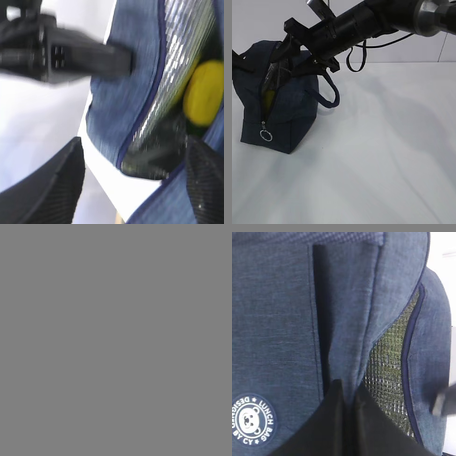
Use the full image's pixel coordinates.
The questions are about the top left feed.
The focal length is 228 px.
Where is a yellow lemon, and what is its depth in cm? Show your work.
Position in the image: (205, 91)
Edge pixels: (194, 124), (214, 60)
Size in pixels = sqrt((214 - 194)^2 + (124 - 60)^2) = 67 px
Actual size ≈ 6.3 cm
Depth = focal length * actual size / size in pixels = 228 * 6.3 / 67 = 21.4 cm
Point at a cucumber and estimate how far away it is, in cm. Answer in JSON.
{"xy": [160, 147], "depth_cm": 23.9}
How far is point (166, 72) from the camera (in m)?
0.180
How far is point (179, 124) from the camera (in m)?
0.252
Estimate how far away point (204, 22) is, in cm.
17.9
